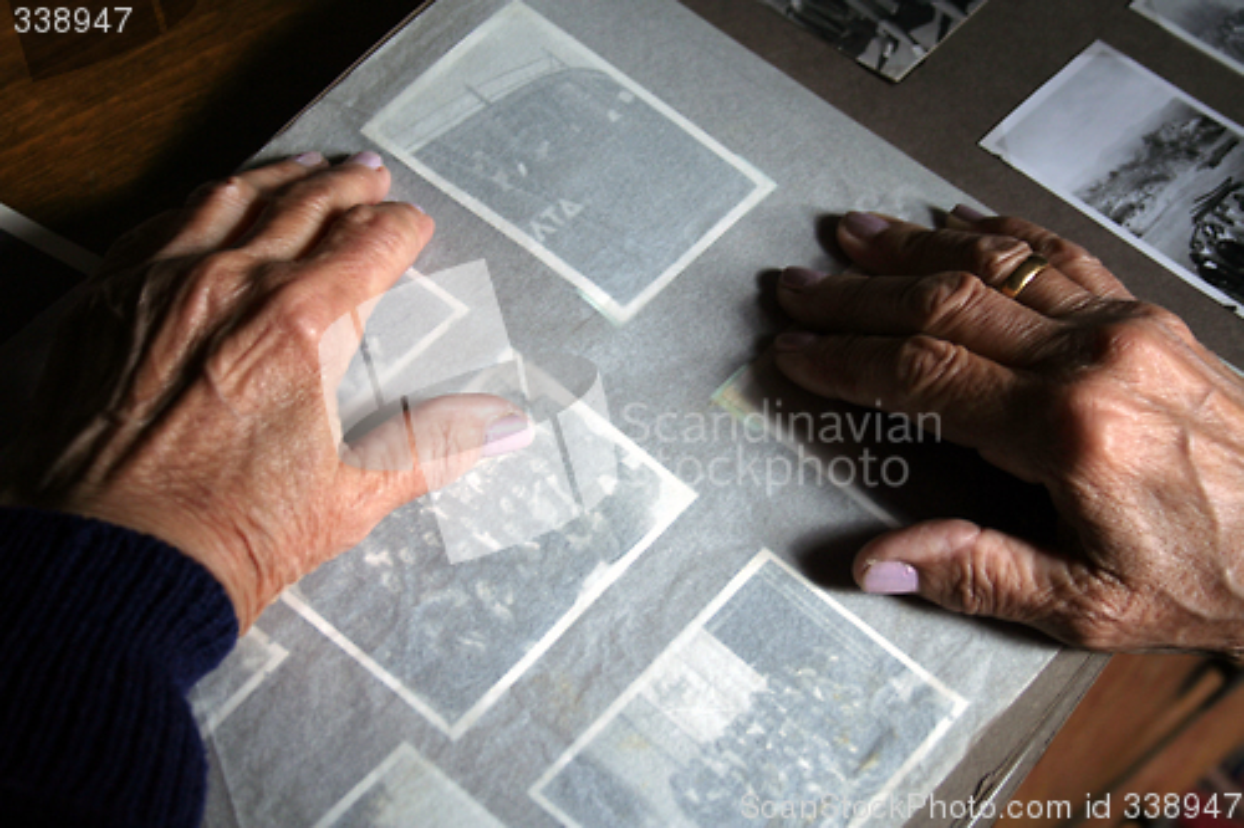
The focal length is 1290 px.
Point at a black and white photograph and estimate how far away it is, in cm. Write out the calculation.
Pixel: (488, 595)
Edges: (349, 655), (677, 481)
Size in pixels = √((677 - 349)² + (655 - 481)²) = 371 px
Actual size ≈ 10.5 cm
Depth = focal length · actual size / size in pixels = 1290 · 10.5 / 371 = 36.5 cm
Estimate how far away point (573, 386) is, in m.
0.391
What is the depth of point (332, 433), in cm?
36.2
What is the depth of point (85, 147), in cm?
42.5
